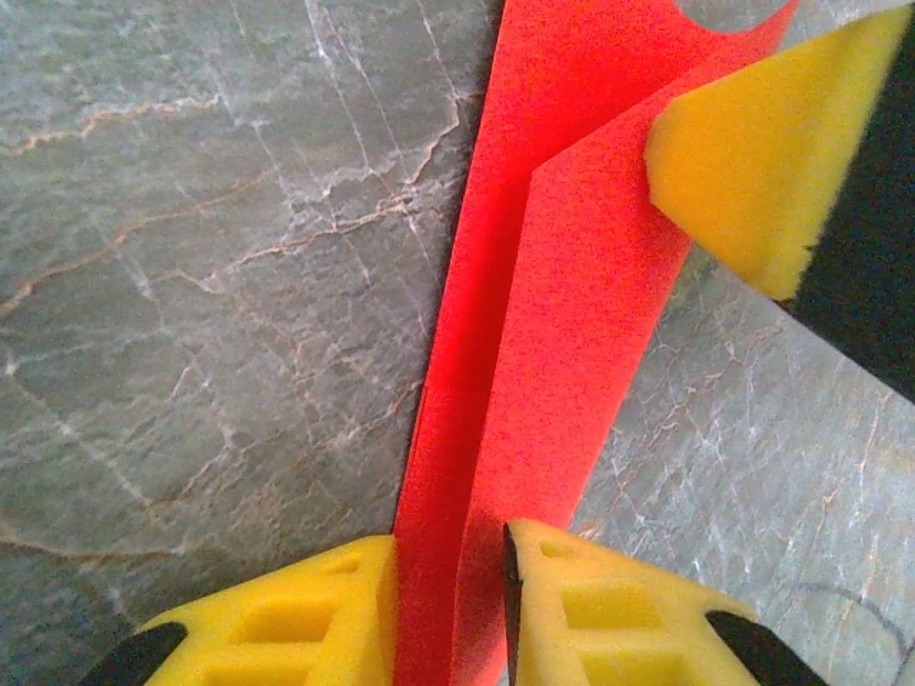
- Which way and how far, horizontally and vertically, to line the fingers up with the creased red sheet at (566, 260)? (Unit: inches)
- 0.8 inches right, 1.5 inches up.
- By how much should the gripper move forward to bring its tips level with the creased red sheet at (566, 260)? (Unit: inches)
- 1.5 inches.
